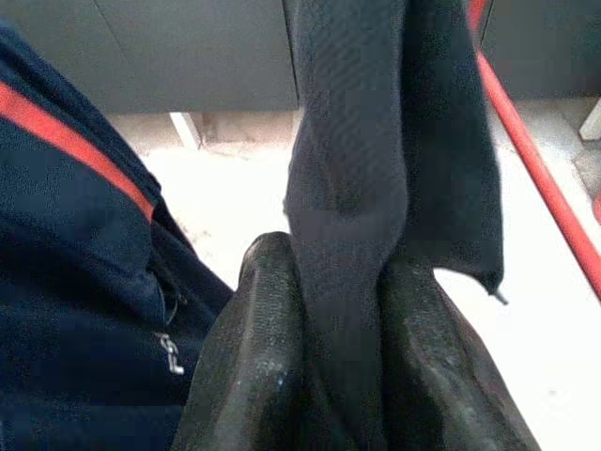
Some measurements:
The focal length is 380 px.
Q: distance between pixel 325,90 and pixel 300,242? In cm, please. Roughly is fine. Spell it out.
Three centimetres
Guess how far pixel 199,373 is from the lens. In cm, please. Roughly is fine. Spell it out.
Six centimetres
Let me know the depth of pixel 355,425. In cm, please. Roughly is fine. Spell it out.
Six centimetres
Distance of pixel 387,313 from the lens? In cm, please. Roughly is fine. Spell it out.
Six centimetres
